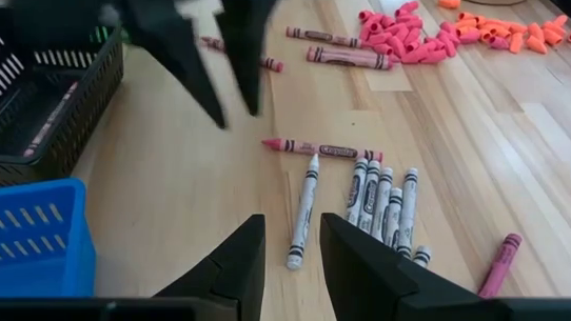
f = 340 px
To touch the black basket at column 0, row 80, the robot must shift its gripper 22.7 cm to the left, 2.5 cm up and 18.8 cm forward.
To touch the magenta crayon at column 509, row 248, the robot must shift its gripper 14.6 cm to the right, 7.0 cm down and 9.0 cm forward.
